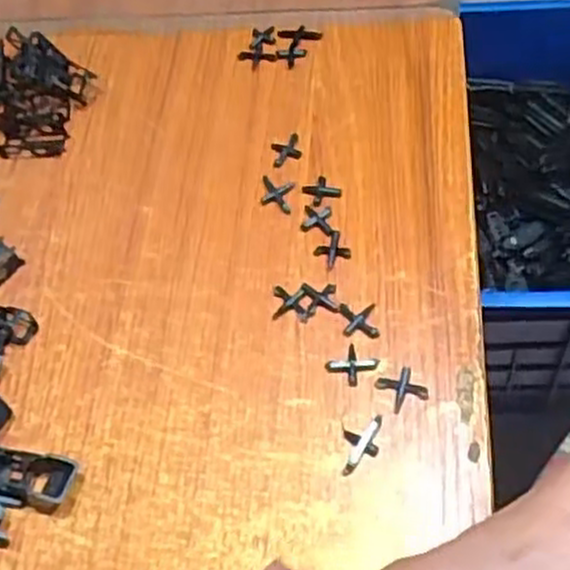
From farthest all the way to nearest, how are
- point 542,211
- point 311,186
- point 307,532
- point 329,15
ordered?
1. point 542,211
2. point 329,15
3. point 311,186
4. point 307,532

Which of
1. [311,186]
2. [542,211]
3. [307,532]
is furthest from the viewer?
[542,211]

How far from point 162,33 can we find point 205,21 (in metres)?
0.030

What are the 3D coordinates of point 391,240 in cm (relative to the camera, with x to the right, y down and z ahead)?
(5.6, -2.4, 40.6)

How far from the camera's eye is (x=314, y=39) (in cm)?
49.1

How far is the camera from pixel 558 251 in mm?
844

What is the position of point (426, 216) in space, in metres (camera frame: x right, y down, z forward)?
(0.076, -0.037, 0.410)

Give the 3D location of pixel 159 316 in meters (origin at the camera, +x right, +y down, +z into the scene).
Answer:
(-0.063, 0.015, 0.408)

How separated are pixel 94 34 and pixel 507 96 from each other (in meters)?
0.619

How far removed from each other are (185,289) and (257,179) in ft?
0.252

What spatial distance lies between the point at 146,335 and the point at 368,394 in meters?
0.117

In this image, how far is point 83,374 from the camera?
399 mm

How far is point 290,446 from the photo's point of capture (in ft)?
1.192

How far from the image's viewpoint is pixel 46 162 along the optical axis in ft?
1.546

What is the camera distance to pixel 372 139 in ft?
1.458

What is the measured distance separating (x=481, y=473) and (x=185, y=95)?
0.284m

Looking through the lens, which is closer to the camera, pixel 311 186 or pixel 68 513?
pixel 68 513

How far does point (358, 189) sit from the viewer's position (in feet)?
1.394

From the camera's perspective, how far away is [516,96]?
38.33 inches

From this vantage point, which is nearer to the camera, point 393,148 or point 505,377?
point 393,148

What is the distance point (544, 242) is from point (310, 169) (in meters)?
0.497

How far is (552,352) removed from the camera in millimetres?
822

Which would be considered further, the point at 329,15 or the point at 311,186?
the point at 329,15
